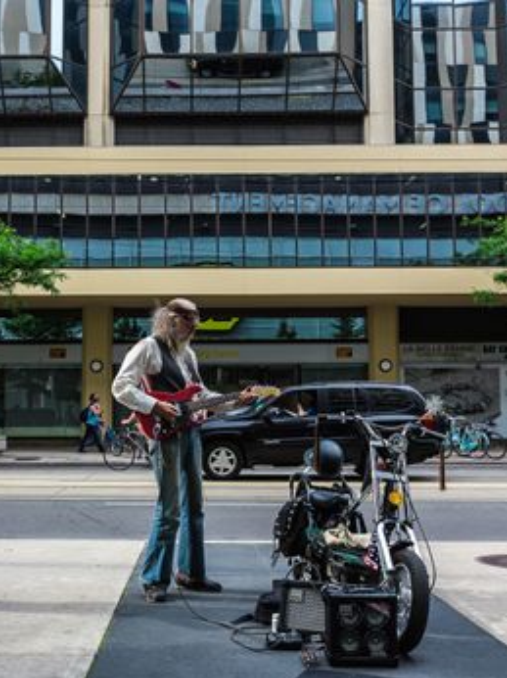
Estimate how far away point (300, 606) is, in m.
4.04
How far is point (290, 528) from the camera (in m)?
4.75
